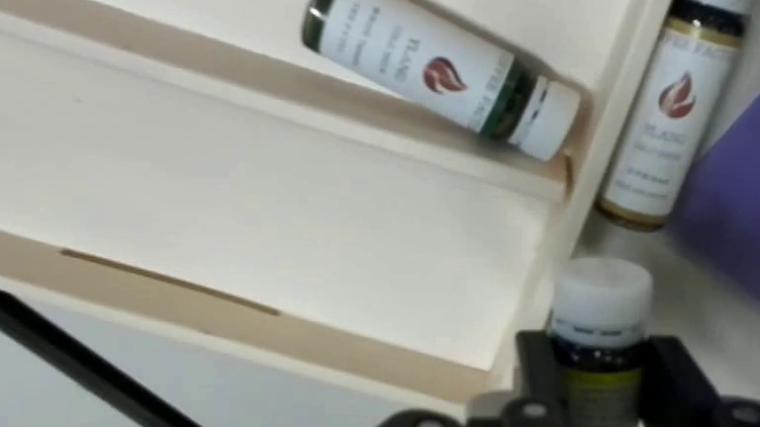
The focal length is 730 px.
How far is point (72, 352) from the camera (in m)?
0.289
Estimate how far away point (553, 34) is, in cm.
21.0
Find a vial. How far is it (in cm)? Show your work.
Position in the image: (368, 29)
Edges: (420, 104), (460, 27)
Span in the image = sqrt((460 - 420)^2 + (104 - 27)^2) = 87 px
True span ≈ 2.3 cm
Distance from the camera = focal length * true span / span in the image = 730 * 2.3 / 87 = 19.3 cm
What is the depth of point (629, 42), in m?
0.192
